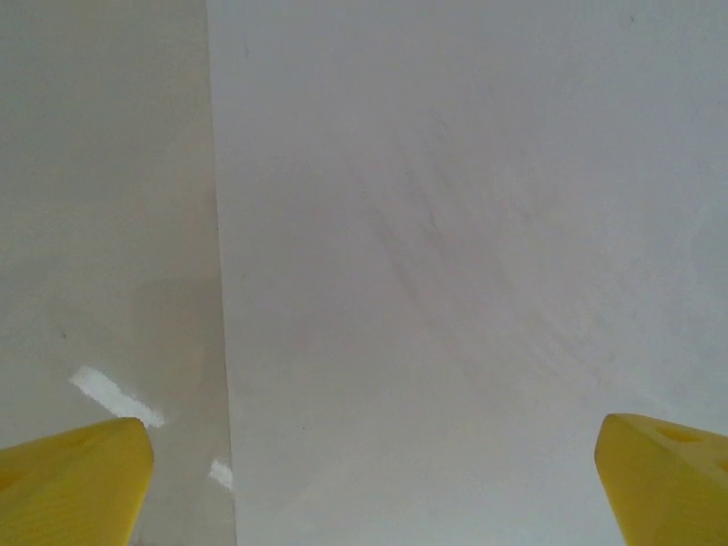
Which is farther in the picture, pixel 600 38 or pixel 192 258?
pixel 600 38

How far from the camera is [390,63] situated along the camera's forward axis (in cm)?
14.3

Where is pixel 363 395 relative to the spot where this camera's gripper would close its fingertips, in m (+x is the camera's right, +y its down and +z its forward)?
(-0.002, 0.008, 0.062)

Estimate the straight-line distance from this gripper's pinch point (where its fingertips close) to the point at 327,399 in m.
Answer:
0.061

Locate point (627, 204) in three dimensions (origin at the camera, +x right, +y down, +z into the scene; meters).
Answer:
(0.100, -0.026, 0.169)

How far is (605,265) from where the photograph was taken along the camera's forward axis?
17.0 cm

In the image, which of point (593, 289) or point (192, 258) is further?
point (593, 289)

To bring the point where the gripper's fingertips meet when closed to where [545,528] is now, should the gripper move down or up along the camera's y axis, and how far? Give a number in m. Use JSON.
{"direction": "down", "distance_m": 0.068}

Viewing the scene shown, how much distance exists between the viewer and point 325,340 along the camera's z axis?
0.150 m

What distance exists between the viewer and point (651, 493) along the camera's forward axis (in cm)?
7.7

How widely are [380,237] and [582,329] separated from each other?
88mm

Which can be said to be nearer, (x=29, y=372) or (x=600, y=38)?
(x=29, y=372)

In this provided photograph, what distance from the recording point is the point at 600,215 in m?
0.167

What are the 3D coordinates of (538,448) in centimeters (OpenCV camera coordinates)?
(6.8, 6.9, 17.3)

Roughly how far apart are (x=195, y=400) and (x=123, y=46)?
108mm

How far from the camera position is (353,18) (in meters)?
0.139

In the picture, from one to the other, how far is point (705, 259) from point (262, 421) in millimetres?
184

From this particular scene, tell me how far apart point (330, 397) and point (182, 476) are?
54mm

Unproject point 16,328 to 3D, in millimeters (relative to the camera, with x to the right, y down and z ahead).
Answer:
(-102, 16, 130)

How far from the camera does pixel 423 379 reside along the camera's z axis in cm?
15.9

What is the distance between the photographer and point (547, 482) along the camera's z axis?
0.577 feet

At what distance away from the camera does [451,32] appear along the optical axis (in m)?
0.146

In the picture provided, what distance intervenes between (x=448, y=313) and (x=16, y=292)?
0.441 feet

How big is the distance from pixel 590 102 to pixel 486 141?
44mm

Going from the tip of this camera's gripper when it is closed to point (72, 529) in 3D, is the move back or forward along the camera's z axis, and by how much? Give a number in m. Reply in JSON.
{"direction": "back", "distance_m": 0.022}
